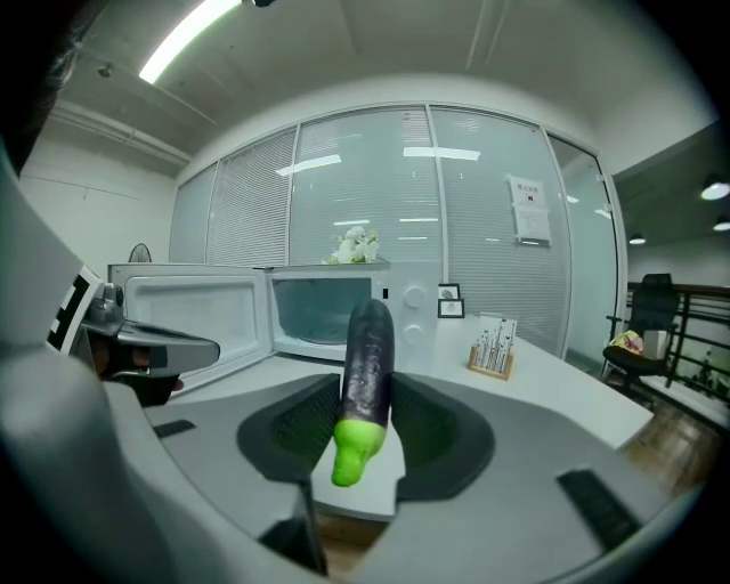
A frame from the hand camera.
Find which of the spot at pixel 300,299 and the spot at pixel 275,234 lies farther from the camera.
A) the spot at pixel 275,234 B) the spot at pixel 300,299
A)

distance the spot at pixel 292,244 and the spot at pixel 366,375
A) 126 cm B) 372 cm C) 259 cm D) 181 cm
A)

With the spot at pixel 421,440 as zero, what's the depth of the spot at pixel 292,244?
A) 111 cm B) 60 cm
A)

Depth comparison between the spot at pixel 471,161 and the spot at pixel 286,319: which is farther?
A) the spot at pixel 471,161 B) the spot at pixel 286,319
A)

